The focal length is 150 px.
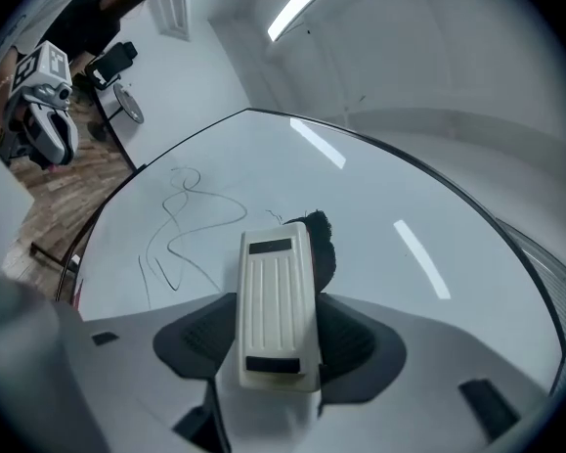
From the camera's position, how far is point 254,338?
75 mm

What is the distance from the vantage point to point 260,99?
2.230 meters

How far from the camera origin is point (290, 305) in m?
0.082

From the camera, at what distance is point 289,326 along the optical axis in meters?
0.076

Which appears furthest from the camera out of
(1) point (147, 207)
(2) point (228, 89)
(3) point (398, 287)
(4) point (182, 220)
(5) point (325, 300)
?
(2) point (228, 89)

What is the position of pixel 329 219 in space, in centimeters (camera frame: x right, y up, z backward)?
(4.9, 0.7, -15.2)

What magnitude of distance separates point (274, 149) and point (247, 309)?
274mm

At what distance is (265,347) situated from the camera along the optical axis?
0.071 meters

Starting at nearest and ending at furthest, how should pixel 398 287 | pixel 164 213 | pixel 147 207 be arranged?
pixel 398 287, pixel 164 213, pixel 147 207

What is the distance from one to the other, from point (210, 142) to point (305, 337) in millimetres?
527

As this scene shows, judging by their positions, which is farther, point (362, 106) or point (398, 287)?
point (362, 106)

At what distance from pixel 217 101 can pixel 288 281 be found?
3064mm

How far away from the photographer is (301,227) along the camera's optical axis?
104mm

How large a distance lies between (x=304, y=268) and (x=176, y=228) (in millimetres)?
211

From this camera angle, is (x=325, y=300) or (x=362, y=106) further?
(x=362, y=106)

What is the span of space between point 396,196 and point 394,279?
0.100 metres

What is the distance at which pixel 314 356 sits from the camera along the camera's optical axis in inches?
2.58

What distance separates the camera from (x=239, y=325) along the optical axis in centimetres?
7.9

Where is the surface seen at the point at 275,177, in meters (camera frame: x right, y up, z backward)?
(-0.011, 0.073, -0.213)

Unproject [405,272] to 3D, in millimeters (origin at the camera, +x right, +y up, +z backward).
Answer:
(106, -40, -105)

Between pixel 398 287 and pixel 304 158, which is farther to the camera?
pixel 304 158

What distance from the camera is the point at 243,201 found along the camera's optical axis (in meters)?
0.198

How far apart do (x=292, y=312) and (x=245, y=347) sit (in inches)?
1.40
